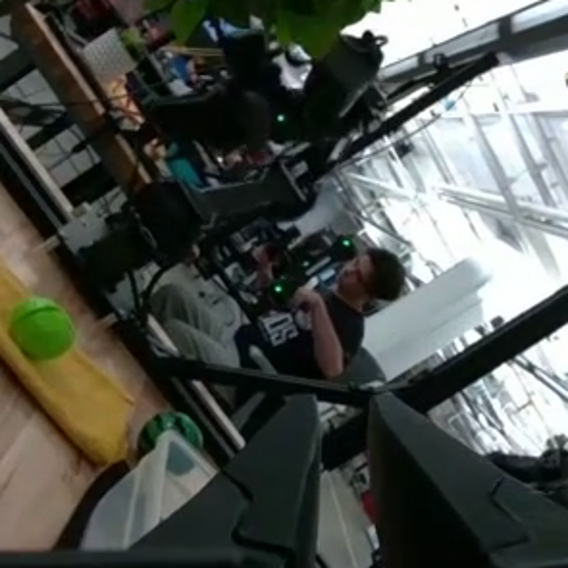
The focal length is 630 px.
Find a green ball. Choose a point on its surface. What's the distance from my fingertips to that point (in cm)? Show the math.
Where the fingertips would meet: pixel (354, 429), depth ≈ 11.0 cm
Green ball: pixel (43, 326), depth ≈ 49.8 cm
Ahead = object depth - fingertip depth = 49.8 - 11.0 = 38.8 cm
Right of the fingertips ≈ -21.3 cm
Down from the fingertips ≈ -1.4 cm
Total distance = sqrt(ahead^2 + right^2 + down^2) = sqrt(38.8^2 + (-21.3)^2 + (-1.4)^2) = 44.3 cm
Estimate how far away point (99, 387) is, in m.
0.576
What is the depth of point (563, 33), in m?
2.595
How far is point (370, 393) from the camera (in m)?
0.853
